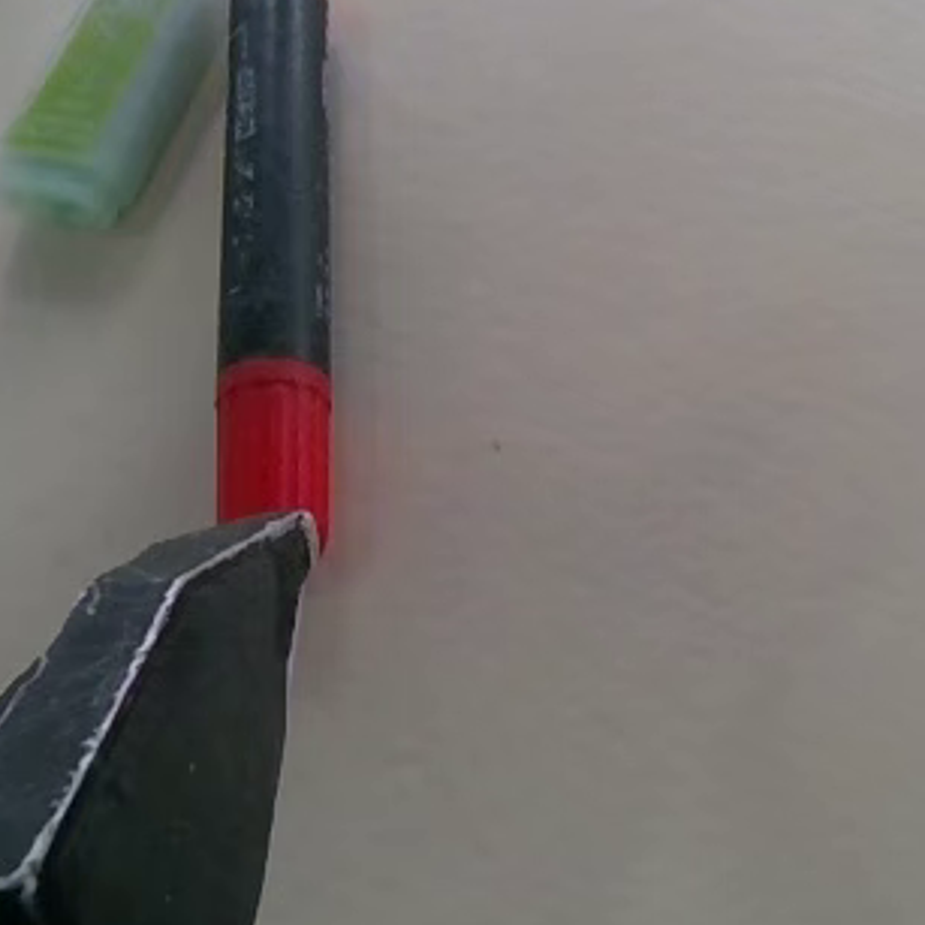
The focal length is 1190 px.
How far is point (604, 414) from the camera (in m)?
0.18
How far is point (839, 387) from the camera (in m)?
0.18
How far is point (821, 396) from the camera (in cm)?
17.6
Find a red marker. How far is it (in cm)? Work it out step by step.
Pixel: (272, 354)
Endpoints: (224, 251), (326, 251)
Span in pixels = 326 - 224 = 102 px
True span ≈ 1.6 cm
Depth = focal length · true span / span in pixels = 1190 · 1.6 / 102 = 18.7 cm
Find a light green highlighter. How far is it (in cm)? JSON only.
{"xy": [97, 122], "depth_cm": 20.2}
